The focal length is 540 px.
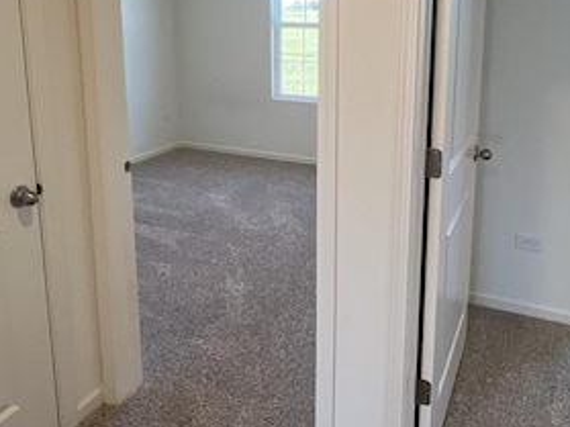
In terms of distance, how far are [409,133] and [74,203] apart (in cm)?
115

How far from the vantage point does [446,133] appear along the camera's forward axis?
148 cm

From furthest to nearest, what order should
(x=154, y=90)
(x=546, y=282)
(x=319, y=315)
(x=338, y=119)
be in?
1. (x=154, y=90)
2. (x=546, y=282)
3. (x=319, y=315)
4. (x=338, y=119)

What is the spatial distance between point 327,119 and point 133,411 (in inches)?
54.4

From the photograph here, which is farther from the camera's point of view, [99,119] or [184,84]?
[184,84]

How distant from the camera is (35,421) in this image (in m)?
1.99

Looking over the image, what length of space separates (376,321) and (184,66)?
4565 millimetres

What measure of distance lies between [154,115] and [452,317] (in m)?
4.10

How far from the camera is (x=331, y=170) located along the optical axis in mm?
1458

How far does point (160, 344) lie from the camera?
8.47 feet

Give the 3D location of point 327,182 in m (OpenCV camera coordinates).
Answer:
(0.12, -0.10, 1.47)

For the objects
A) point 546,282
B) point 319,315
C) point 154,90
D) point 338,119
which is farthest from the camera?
point 154,90

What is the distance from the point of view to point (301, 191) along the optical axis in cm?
445

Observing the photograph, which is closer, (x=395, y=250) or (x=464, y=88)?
(x=395, y=250)

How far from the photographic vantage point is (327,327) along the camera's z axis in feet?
5.40

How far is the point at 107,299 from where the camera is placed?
205cm

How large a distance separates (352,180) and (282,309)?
4.82 feet

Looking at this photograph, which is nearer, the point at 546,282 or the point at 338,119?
the point at 338,119

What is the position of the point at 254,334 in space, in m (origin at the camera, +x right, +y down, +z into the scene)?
(-0.12, 0.51, 2.62)

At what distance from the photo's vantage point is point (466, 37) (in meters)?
1.70

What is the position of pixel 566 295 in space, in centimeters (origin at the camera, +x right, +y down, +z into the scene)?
(134, 36, 259)

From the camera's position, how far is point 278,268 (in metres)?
3.20

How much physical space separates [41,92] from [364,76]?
3.24 feet
